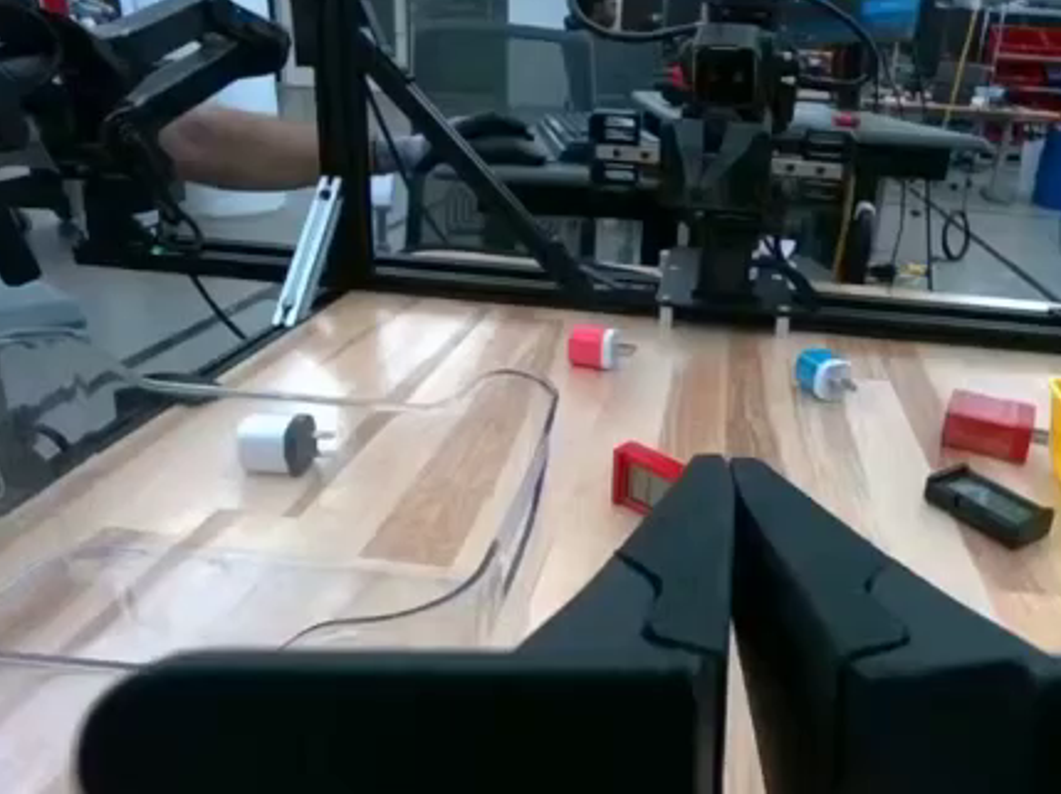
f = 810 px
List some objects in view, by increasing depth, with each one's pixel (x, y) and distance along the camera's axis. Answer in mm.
1. red digital timer: [644, 476]; 435 mm
2. black digital timer: [975, 500]; 456 mm
3. red box: [1002, 429]; 529 mm
4. office chair: [528, 75]; 2116 mm

